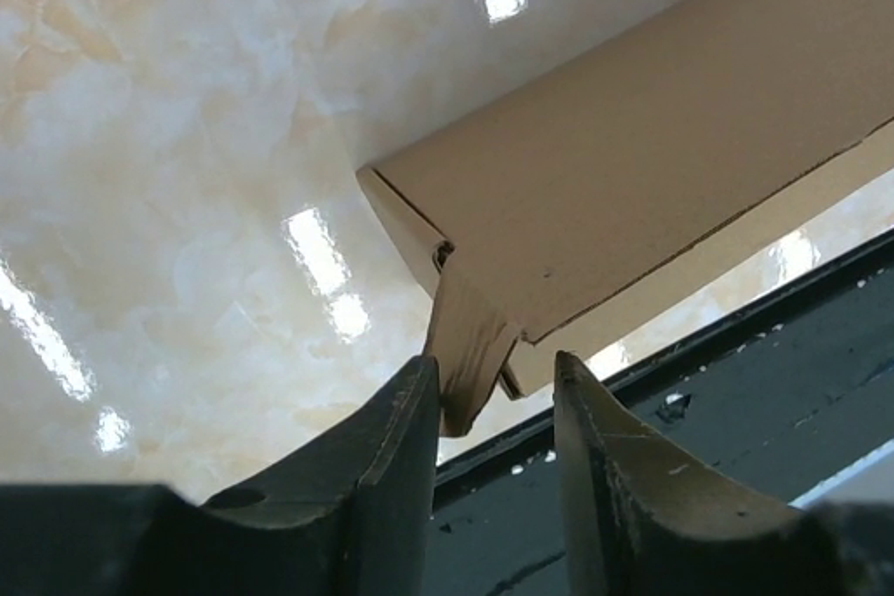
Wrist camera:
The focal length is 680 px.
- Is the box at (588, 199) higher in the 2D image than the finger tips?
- yes
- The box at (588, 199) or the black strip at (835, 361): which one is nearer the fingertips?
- the box
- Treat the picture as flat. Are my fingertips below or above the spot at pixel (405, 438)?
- above
